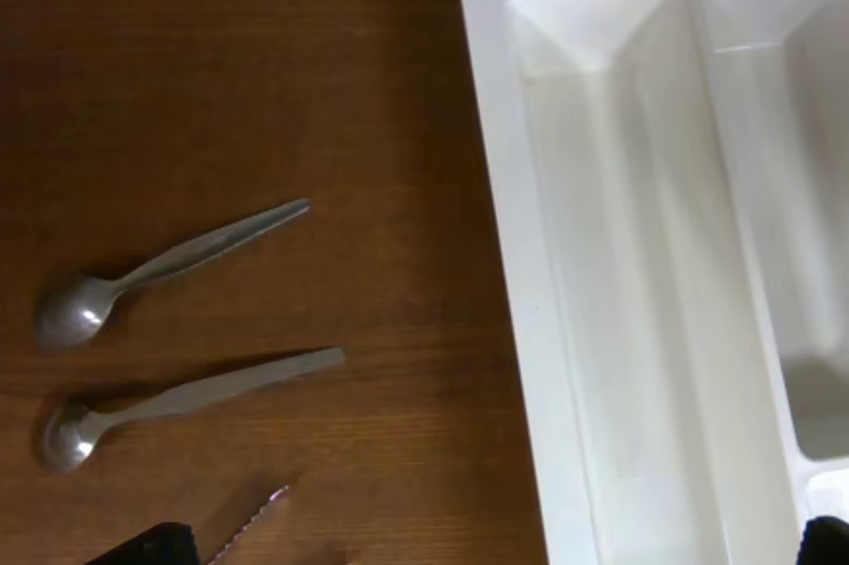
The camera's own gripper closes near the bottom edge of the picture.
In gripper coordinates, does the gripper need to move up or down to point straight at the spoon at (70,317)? You'd move down.
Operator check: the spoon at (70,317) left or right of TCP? From what I can see, left.
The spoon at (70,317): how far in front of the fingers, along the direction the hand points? 17.4 centimetres in the pointing direction.
